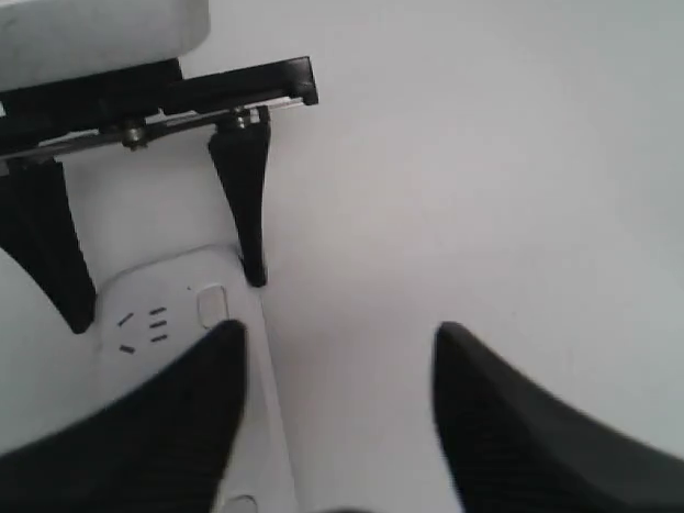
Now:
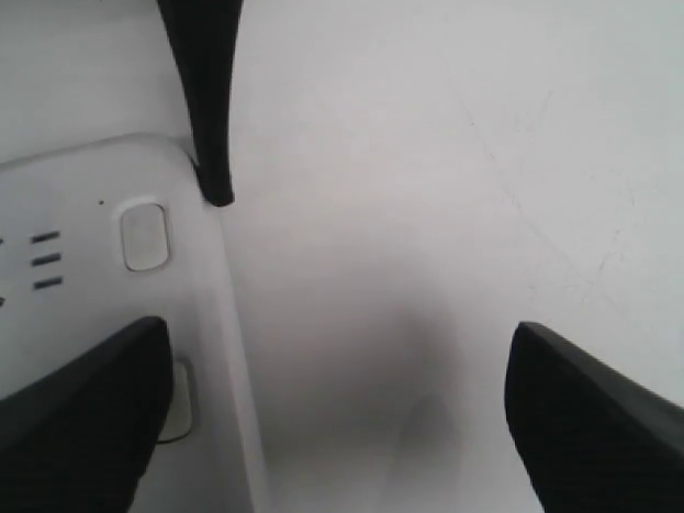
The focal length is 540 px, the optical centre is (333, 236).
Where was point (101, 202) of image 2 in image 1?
[188, 288]
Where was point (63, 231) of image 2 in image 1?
[167, 307]
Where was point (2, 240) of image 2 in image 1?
[133, 313]
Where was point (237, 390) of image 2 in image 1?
[270, 397]
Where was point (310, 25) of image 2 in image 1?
[314, 166]
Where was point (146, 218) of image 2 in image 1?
[213, 295]
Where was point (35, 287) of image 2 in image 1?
[152, 341]
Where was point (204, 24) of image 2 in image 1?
[243, 188]
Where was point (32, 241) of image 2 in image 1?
[149, 313]
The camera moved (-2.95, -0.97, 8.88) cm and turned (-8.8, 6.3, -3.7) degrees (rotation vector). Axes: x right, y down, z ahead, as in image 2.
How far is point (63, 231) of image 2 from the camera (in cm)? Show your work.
Match in image 1: (167, 307)
Lens distortion: small
Without the rotation = (167, 307) rotated by (8.8, -6.3, 3.7) degrees = (99, 212)
Disparity in x = 99 − 63 = 36 px
Pixels from centre = 99 − 333 = -234 px
Depth = (focal length × move right − pixels from centre × move ahead) / disparity = (540 × (-2.95) − (-234) × 8.88) / 36 = (-1593 − (-2077.92)) / 36 = 484.92 / 36 = 13.5 cm
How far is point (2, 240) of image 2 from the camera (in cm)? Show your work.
Match in image 1: (133, 313)
Lens distortion: small
Without the rotation = (133, 313) rotated by (8.8, -6.3, 3.7) degrees = (62, 216)
Disparity in x = 62 − 2 = 60 px
Pixels from centre = 62 − 333 = -271 px
Depth = (focal length × move right − pixels from centre × move ahead) / disparity = (540 × (-2.95) − (-271) × 8.88) / 60 = (-1593 − (-2406.48)) / 60 = 813.48 / 60 = 13.6 cm
